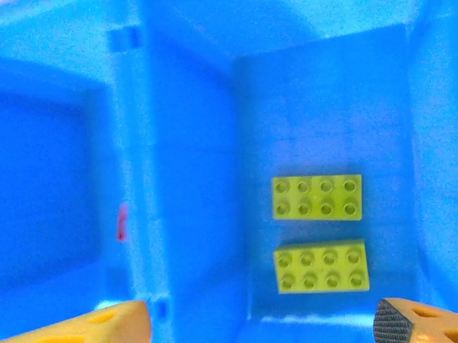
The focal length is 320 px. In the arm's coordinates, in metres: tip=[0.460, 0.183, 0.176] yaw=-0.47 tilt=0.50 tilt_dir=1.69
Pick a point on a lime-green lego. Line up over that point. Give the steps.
Lime-green lego: pixel (329, 266)
Spot straight below the gripper: (322, 234)
Gap right in the picture ≈ 0.007 m
Gap up in the picture ≈ -0.019 m
Picture right, in the arm's axes = (cos(yaw), sin(yaw)) = (cos(-0.47), sin(-0.47)) = (0.892, -0.453)
Picture up, in the arm's axes = (-sin(yaw), cos(yaw)) = (0.453, 0.892)
Move = gap right * picture right + gap up * picture up = 0.007 * (0.892, -0.453) + (-0.019) * (0.453, 0.892) = (-0.002, -0.020) m
New position = tip + move = (0.460, 0.183) + (-0.002, -0.020) = (0.458, 0.163) m
Distance to move = sqrt((-0.002)^2 + (-0.020)^2) = 0.02010 m
Lined up already (within 0.02 m)? 0.02010 >= 0.02, so no
